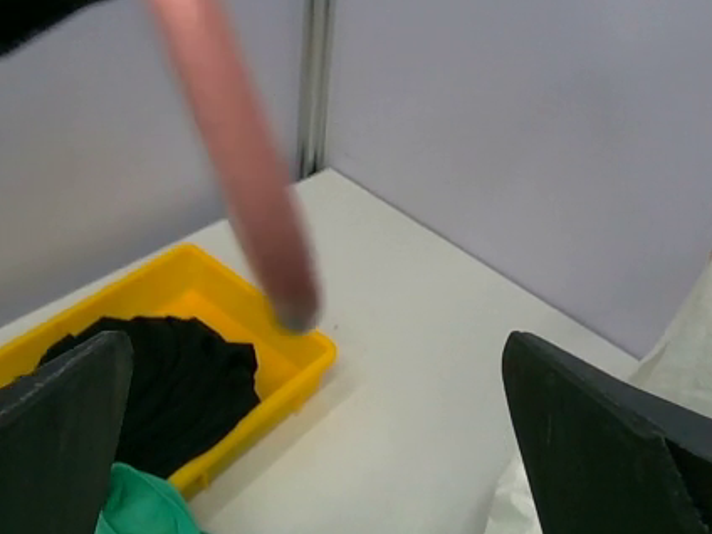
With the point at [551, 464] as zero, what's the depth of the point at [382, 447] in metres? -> 0.547 meters
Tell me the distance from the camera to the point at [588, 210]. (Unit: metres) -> 0.755 meters
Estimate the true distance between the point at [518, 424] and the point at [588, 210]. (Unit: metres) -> 0.660 meters
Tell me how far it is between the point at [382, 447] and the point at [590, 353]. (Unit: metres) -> 0.294 meters
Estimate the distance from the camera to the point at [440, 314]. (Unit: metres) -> 0.823 meters
